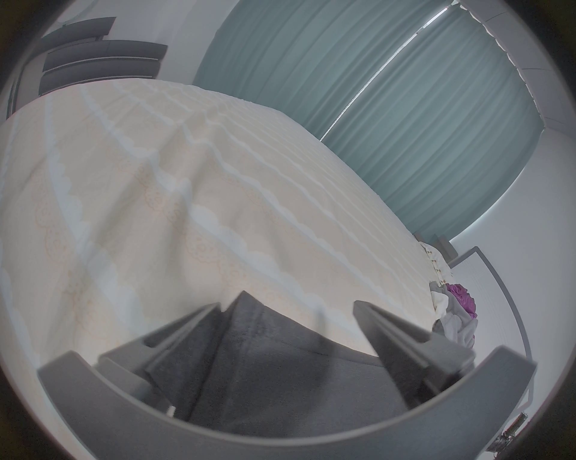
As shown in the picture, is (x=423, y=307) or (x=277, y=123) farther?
(x=277, y=123)

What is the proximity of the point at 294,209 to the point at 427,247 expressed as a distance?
1491 millimetres

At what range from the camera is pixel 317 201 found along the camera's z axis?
251mm

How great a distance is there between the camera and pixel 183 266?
81 mm

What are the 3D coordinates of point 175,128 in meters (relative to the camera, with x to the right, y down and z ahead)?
(-0.146, -0.132, 0.151)

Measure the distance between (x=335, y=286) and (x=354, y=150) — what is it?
1.39m

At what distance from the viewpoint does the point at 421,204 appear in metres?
1.21

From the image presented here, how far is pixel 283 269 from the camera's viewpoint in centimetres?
12.6

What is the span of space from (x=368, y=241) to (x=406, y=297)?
0.14m

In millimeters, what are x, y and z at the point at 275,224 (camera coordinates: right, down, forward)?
(-12, -5, 155)

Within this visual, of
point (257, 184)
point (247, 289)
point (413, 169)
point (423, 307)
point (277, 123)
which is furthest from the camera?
point (413, 169)

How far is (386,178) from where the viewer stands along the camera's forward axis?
3.983ft

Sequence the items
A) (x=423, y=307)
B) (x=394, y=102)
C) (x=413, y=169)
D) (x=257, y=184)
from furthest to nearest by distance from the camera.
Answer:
1. (x=413, y=169)
2. (x=394, y=102)
3. (x=423, y=307)
4. (x=257, y=184)

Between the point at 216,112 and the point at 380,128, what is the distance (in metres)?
1.34

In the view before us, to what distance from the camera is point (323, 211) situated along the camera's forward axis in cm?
24.1

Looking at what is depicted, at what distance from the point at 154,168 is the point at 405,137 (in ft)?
5.23

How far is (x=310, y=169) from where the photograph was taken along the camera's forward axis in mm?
345

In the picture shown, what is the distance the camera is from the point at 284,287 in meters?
0.12

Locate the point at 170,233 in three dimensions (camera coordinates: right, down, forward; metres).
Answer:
(-0.076, 0.002, 0.086)

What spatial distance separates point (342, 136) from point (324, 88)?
0.46 metres

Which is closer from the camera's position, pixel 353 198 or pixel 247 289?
pixel 247 289

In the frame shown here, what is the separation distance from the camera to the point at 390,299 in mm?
203

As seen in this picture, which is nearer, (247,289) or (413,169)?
(247,289)
